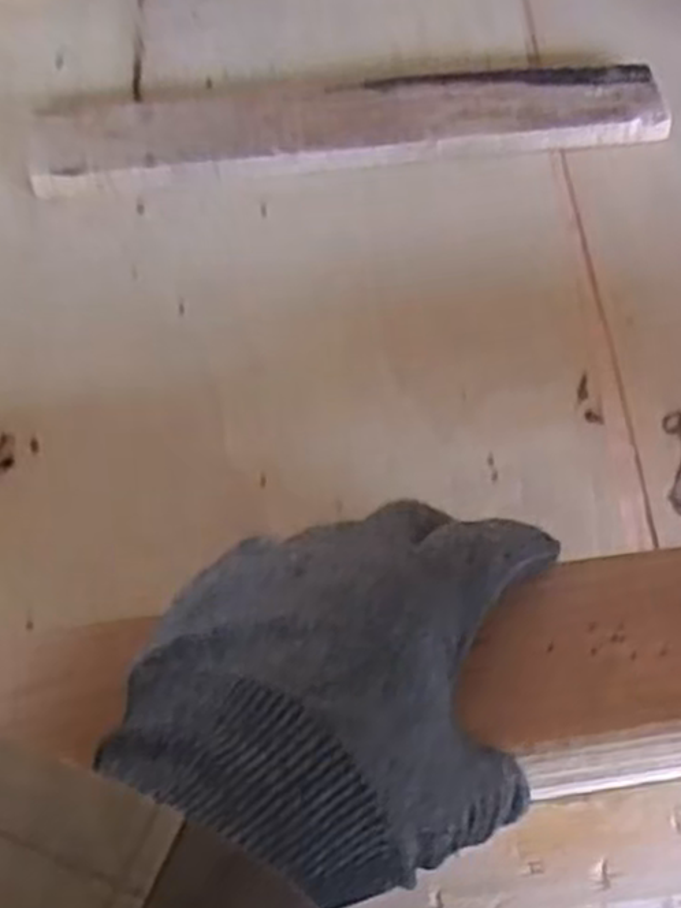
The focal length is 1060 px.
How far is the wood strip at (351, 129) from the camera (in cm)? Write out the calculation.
Opposite edges: (28, 153), (662, 96)
True span ~ 35.0 cm
Span in pixels = sqrt((662 - 28)**2 + (153 - 96)**2) = 637 px
Distance = focal length * true span / span in pixels = 1060 * 35.0 / 637 = 58.2 cm
